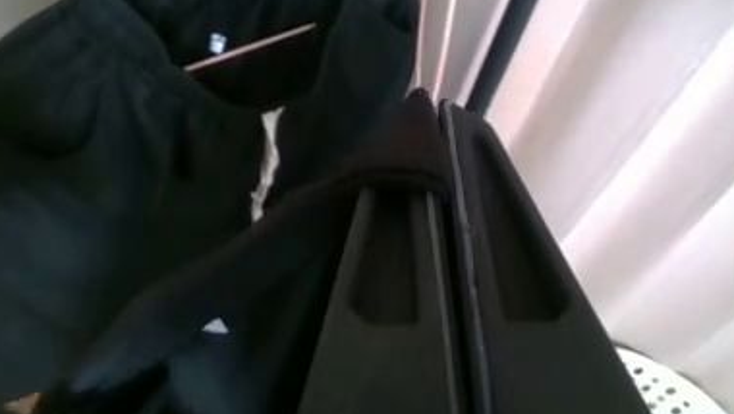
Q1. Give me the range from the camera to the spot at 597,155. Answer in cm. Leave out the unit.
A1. 82.2

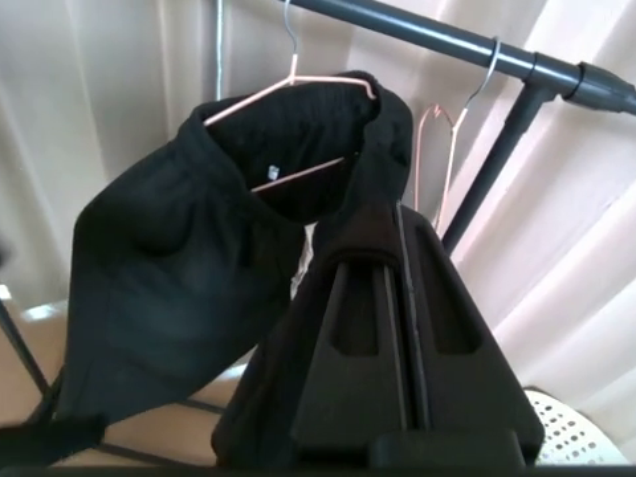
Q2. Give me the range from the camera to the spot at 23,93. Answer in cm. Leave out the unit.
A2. 77.9

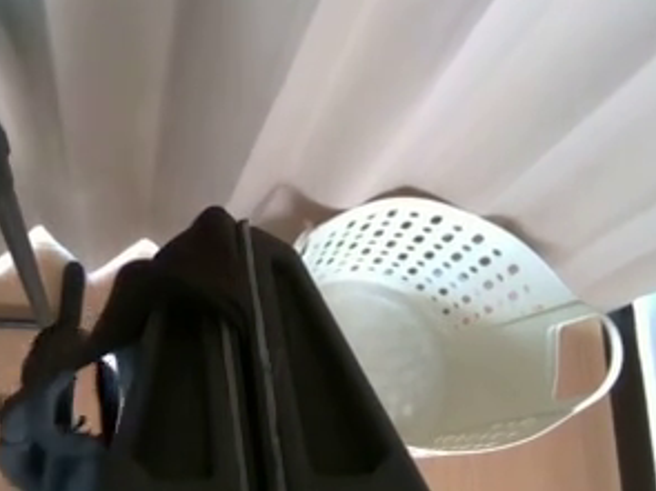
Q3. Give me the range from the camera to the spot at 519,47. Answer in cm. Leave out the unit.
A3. 78.0

